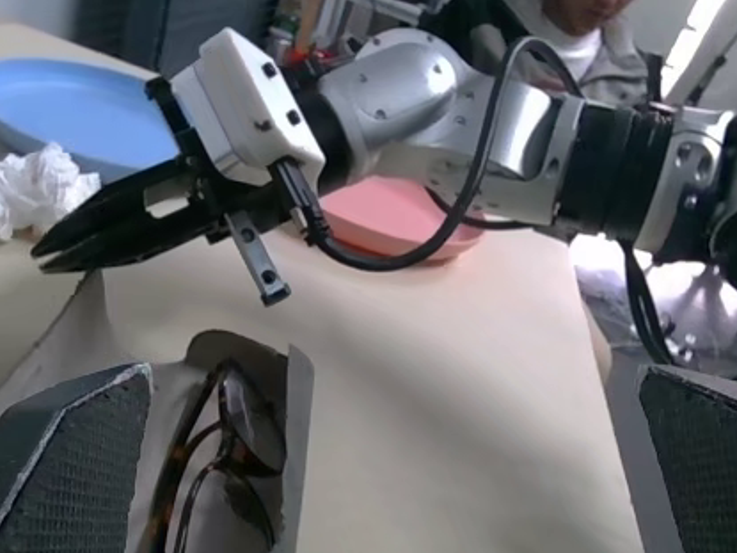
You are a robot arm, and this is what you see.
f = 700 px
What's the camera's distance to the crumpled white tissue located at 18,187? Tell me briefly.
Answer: Looks like 38 centimetres.
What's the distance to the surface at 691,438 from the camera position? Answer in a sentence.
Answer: I'd say 9 centimetres.
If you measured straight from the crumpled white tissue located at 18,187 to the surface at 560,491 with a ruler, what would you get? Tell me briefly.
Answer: roughly 33 centimetres
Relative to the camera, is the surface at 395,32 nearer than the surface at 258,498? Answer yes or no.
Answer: no
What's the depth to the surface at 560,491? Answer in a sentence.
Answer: It's roughly 34 centimetres from the lens.
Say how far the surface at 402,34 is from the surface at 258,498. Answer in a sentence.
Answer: It's about 22 centimetres.
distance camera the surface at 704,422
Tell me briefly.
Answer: 9 centimetres from the camera.
